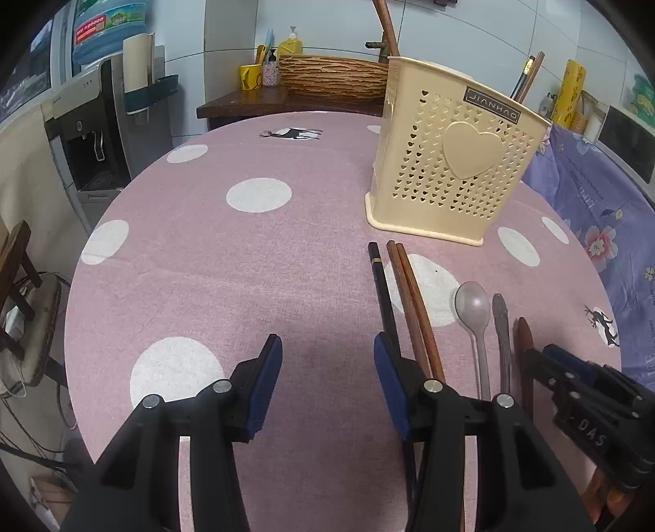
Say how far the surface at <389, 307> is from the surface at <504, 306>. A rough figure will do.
roughly 12 centimeters
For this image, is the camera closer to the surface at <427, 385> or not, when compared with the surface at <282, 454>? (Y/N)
Y
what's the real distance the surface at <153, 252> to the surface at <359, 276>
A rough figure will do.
roughly 18 centimeters
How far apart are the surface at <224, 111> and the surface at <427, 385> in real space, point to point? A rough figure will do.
roughly 78 centimeters
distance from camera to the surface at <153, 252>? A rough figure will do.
roughly 19 centimeters
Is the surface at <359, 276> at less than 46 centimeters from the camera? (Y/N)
Y
